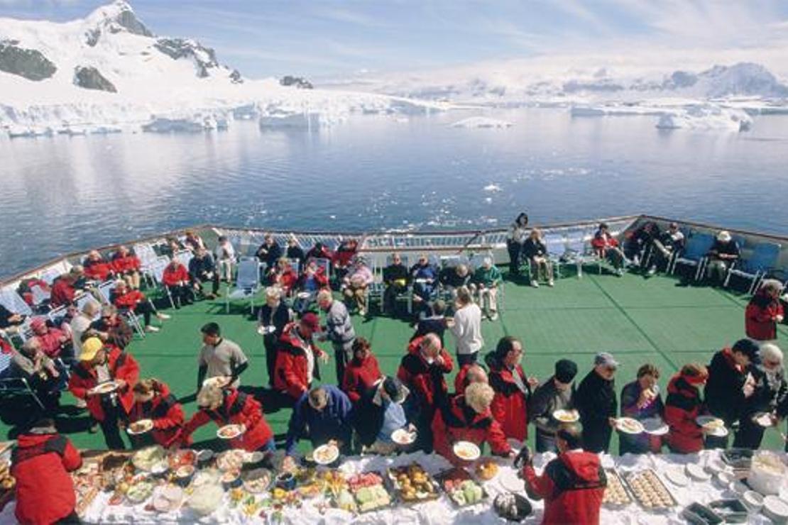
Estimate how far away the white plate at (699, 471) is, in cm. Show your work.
Edge pixels: (684, 466), (710, 478)
Actual size ≈ 26.5 cm
Apparent size = sqrt((710 - 684)^2 + (478 - 466)^2) = 29 px
Focal length ≈ 500 px
Depth = focal length * actual size / apparent size = 500 * 26.5 / 29 = 456.9 cm
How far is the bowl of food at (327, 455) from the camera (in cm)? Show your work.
Edge pixels: (311, 454), (340, 454)
Actual size ≈ 28.2 cm
Apparent size = 340 - 311 = 29 px
Depth = focal length * actual size / apparent size = 500 * 28.2 / 29 = 486.2 cm
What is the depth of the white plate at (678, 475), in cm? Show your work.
Edge pixels: (664, 470), (689, 482)
Actual size ≈ 25.5 cm
Apparent size = sqrt((689 - 664)^2 + (482 - 470)^2) = 28 px
Depth = focal length * actual size / apparent size = 500 * 25.5 / 28 = 455.4 cm
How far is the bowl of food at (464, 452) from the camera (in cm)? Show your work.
Edge pixels: (452, 450), (481, 450)
Actual size ≈ 28.3 cm
Apparent size = 481 - 452 = 29 px
Depth = focal length * actual size / apparent size = 500 * 28.3 / 29 = 487.9 cm
